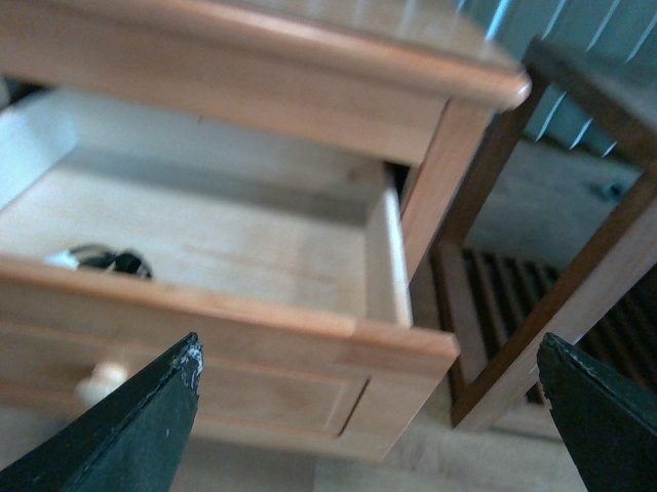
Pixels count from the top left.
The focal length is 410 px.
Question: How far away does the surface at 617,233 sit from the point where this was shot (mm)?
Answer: 384 mm

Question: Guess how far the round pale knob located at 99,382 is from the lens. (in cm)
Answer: 22.3 cm

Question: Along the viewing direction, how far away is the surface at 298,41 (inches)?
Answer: 11.0 in

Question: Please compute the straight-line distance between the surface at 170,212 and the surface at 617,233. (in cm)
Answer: 43.1 cm

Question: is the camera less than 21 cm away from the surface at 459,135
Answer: No

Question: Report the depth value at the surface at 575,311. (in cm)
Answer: 43.8 cm

